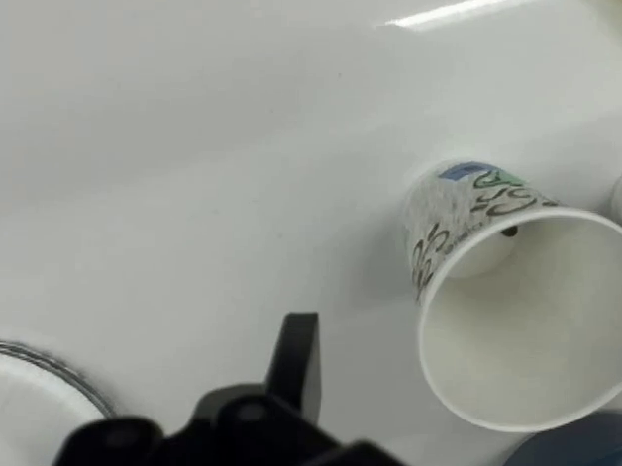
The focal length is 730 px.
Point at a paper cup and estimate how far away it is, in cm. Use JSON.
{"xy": [532, 272], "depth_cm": 33.4}
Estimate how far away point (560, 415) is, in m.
0.270
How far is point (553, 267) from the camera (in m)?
0.322
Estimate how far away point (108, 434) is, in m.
0.106
